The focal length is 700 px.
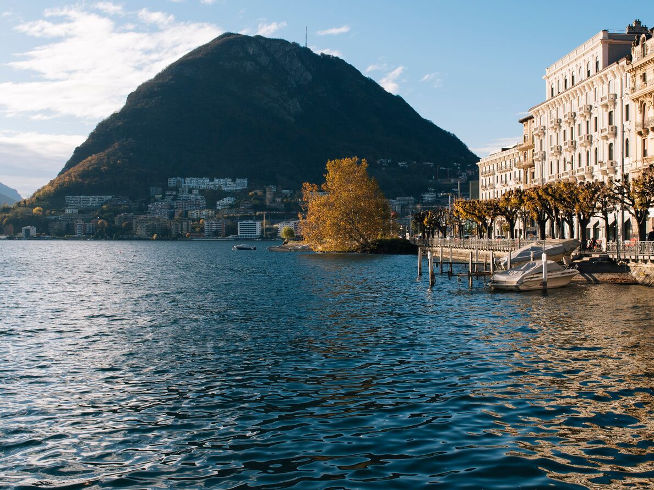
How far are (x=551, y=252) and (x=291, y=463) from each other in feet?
164

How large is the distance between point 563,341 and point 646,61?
50315mm

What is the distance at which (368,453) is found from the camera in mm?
12899

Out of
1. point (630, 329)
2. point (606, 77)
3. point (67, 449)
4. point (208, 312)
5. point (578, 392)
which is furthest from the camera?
point (606, 77)

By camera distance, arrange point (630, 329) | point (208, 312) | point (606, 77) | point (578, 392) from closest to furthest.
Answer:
point (578, 392) < point (630, 329) < point (208, 312) < point (606, 77)

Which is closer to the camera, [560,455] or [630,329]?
[560,455]

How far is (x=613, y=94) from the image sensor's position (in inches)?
2915

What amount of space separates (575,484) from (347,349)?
14609mm

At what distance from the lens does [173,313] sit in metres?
39.0

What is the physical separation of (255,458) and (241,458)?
0.24 metres

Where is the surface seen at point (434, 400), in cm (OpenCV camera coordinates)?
(263, 381, 1688)

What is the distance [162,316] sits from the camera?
37848mm

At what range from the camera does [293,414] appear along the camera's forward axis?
15932 mm

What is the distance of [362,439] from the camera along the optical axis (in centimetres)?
1389

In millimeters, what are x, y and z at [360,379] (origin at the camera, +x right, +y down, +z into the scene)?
(974, 3812, 19813)

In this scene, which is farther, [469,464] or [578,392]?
[578,392]

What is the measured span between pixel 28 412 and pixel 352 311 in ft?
73.3

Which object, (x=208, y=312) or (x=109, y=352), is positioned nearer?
(x=109, y=352)

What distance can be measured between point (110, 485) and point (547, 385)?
11362 mm

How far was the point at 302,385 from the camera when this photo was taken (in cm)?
1919

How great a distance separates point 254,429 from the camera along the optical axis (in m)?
14.9

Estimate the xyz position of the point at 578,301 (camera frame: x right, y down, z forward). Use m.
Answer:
(15.05, 3.40, 40.62)

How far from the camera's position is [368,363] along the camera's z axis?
72.9ft
